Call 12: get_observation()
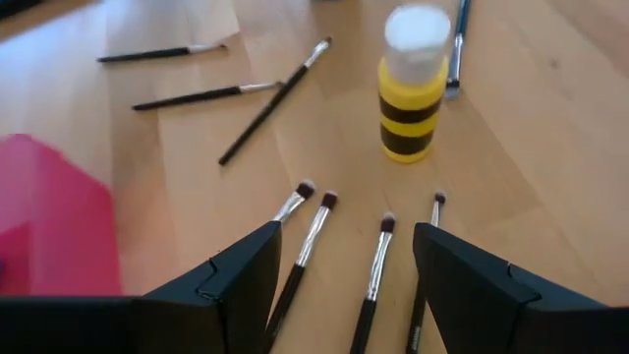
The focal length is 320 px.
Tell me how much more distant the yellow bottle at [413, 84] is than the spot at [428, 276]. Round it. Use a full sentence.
Behind the spot at [428, 276], at a greater camera distance, sits the yellow bottle at [413, 84], by 5 cm.

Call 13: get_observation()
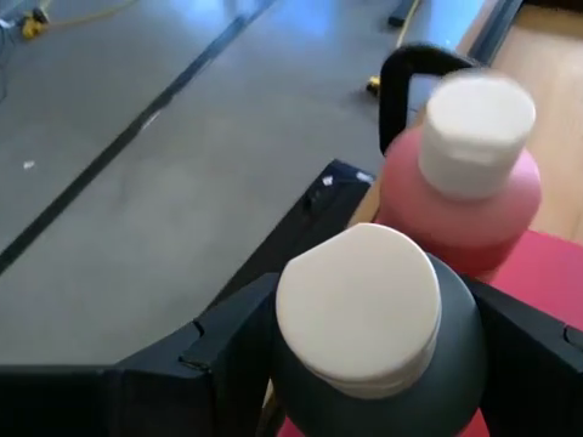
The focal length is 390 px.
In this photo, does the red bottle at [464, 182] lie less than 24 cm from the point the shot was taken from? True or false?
True.

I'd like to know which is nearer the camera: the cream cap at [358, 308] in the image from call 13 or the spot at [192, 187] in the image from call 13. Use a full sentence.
For the cream cap at [358, 308] in the image from call 13 versus the spot at [192, 187] in the image from call 13, closer to the camera is the cream cap at [358, 308] in the image from call 13.

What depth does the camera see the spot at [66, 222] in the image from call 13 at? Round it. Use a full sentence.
The image puts the spot at [66, 222] in the image from call 13 at a depth of 144 cm.

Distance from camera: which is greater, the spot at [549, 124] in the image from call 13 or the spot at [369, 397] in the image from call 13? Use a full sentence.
Of the two, the spot at [549, 124] in the image from call 13 and the spot at [369, 397] in the image from call 13, the farther is the spot at [549, 124] in the image from call 13.

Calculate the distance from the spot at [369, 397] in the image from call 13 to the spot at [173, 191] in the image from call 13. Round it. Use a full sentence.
Taking depth into account, the spot at [369, 397] in the image from call 13 and the spot at [173, 191] in the image from call 13 are 144 cm apart.

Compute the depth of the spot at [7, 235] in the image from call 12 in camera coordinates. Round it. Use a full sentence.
The spot at [7, 235] in the image from call 12 has a depth from the camera of 26 cm.

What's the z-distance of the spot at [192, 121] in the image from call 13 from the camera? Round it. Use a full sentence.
Measured from the camera, the spot at [192, 121] in the image from call 13 is 162 cm away.

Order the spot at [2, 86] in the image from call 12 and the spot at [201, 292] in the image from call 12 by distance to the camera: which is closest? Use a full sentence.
Of the spot at [201, 292] in the image from call 12 and the spot at [2, 86] in the image from call 12, the one nearer the lens is the spot at [201, 292] in the image from call 12.

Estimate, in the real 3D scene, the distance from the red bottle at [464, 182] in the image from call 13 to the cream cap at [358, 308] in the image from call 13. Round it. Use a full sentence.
The direct distance between the red bottle at [464, 182] in the image from call 13 and the cream cap at [358, 308] in the image from call 13 works out to 6 cm.

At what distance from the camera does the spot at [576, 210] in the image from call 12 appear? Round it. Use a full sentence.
Relative to the camera, the spot at [576, 210] in the image from call 12 sits at a depth of 18 cm.

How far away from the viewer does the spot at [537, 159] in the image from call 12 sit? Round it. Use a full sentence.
From the lens, the spot at [537, 159] in the image from call 12 is about 20 cm away.

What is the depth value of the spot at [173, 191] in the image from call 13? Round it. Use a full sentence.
From where the picture was taken, the spot at [173, 191] in the image from call 13 is about 144 cm away.

